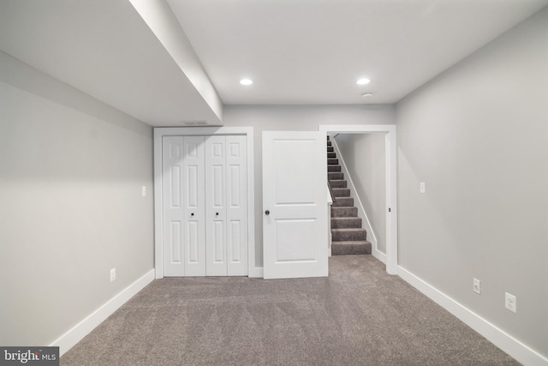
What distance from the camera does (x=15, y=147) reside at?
1.43m

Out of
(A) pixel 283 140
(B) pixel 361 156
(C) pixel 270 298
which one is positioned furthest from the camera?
(B) pixel 361 156

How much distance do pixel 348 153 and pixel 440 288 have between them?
325 centimetres

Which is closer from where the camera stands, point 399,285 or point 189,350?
point 189,350

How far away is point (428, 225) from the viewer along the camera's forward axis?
2.52 meters

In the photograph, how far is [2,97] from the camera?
1.34 metres

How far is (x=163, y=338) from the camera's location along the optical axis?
1877 mm

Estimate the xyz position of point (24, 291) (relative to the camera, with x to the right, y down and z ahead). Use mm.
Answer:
(-1540, 671, 1451)

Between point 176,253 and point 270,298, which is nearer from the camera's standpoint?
point 270,298

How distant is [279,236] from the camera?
3.07 meters

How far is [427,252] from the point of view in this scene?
254 cm

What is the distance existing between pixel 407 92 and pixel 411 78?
1.35ft

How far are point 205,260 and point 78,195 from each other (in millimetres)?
1687

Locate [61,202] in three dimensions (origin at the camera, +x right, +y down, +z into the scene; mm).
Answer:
(-1571, 145, 1737)

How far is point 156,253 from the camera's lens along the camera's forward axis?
3102 millimetres

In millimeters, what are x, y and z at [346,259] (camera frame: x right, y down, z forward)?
(1150, 1211, 3738)

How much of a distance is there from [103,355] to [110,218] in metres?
1.13

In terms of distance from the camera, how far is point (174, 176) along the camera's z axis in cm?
313

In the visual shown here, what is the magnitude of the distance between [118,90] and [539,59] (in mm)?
2939

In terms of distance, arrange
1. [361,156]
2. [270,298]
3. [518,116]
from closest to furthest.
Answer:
[518,116] → [270,298] → [361,156]

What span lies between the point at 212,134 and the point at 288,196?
130 centimetres

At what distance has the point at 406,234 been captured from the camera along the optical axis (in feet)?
9.62

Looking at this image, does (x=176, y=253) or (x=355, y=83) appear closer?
(x=355, y=83)
